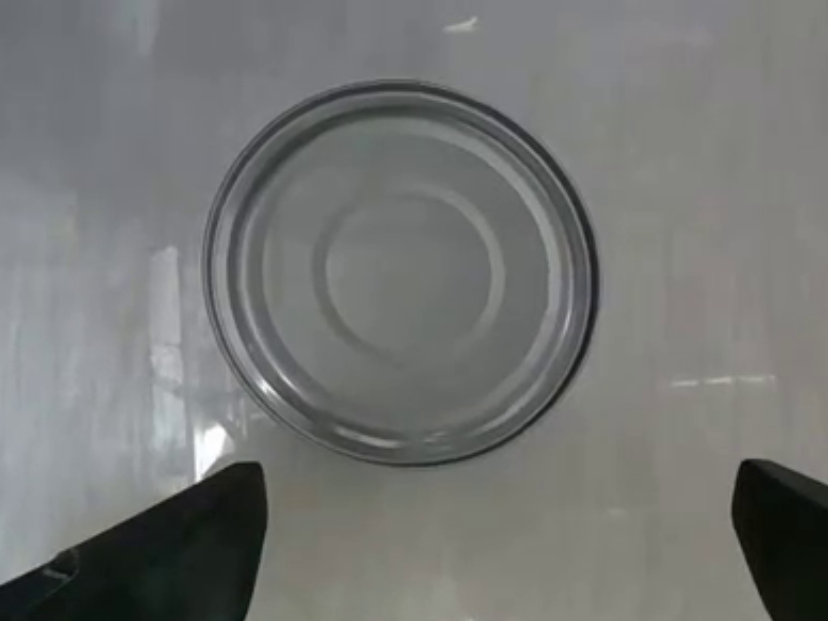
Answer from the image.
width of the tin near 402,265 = 11 cm
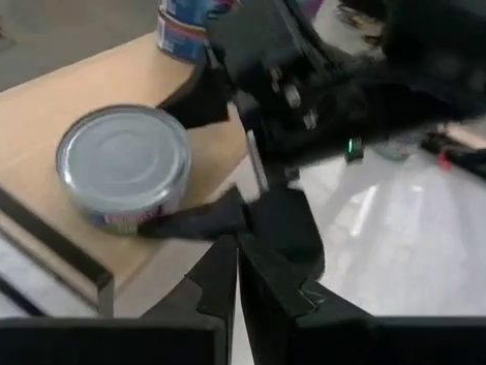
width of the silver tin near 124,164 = 8 cm
